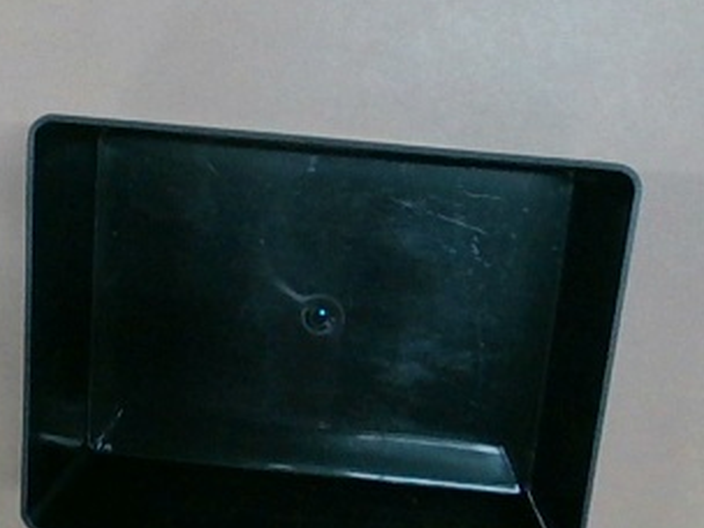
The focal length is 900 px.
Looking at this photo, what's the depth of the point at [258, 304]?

58.3 cm

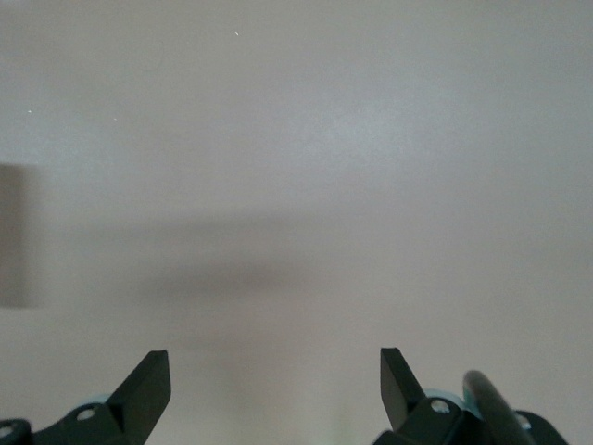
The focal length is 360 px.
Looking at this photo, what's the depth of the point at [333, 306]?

62.3 cm

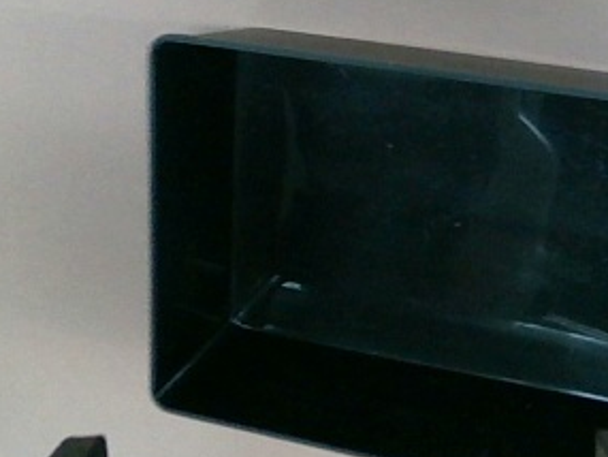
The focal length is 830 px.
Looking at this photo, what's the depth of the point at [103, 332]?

68.2 cm

